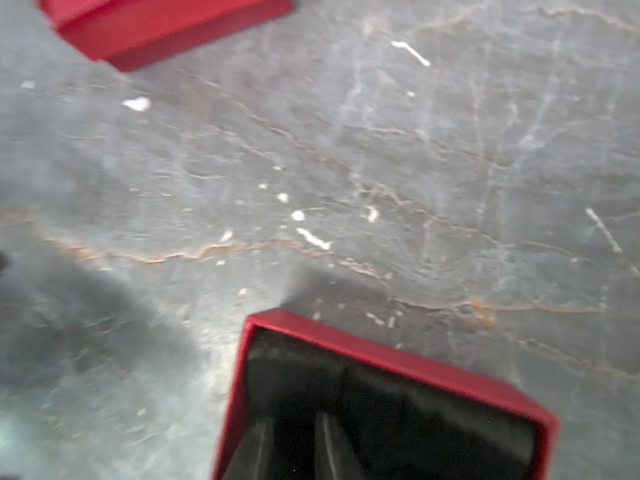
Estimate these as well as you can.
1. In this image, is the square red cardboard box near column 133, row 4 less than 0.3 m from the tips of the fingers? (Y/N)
Y
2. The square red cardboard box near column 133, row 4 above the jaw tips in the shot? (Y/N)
Y
